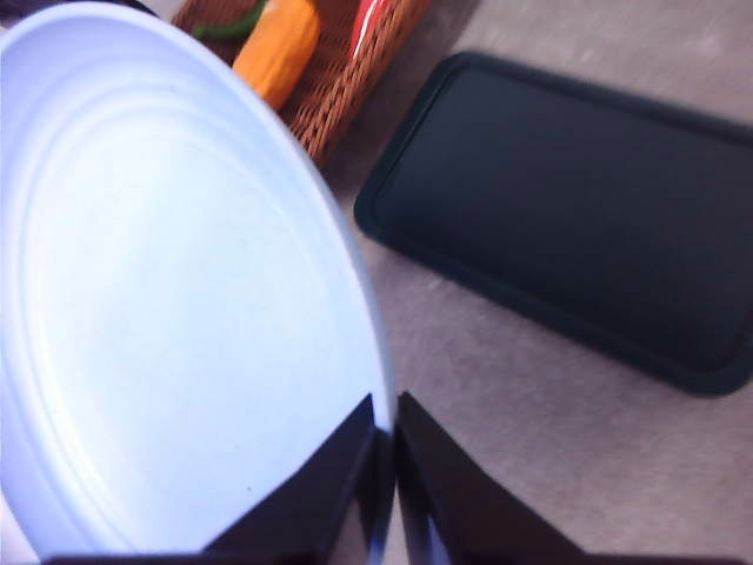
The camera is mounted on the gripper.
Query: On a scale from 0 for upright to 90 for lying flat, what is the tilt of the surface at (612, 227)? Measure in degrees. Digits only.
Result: 89
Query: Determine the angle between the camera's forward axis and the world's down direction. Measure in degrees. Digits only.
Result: 27
